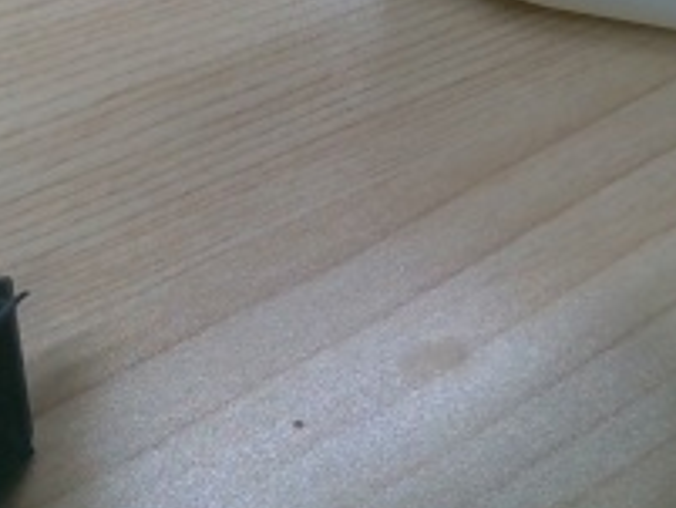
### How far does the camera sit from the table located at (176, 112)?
Seen from the camera, the table located at (176, 112) lies at a depth of 4.7 in.

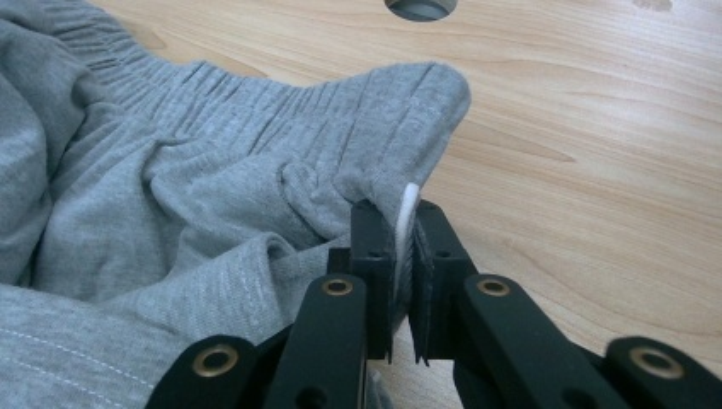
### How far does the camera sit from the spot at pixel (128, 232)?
Seen from the camera, the spot at pixel (128, 232) lies at a depth of 6.2 in.

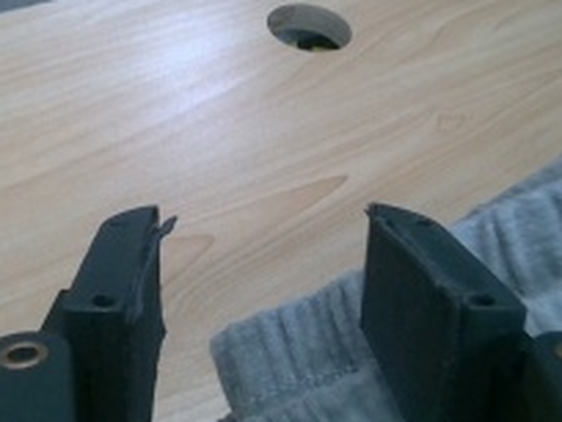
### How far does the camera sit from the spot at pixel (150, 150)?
Seen from the camera, the spot at pixel (150, 150) lies at a depth of 10.4 in.

